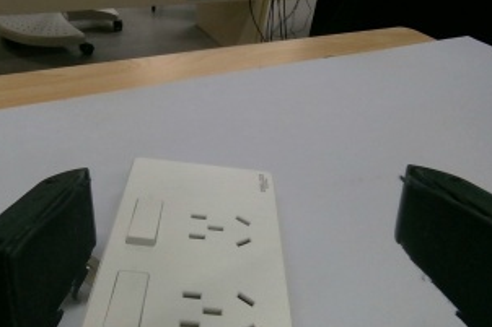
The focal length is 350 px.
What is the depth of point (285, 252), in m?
0.204
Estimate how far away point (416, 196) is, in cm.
8.6
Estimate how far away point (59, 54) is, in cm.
163.9
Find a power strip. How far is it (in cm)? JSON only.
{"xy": [188, 300], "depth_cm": 14.9}
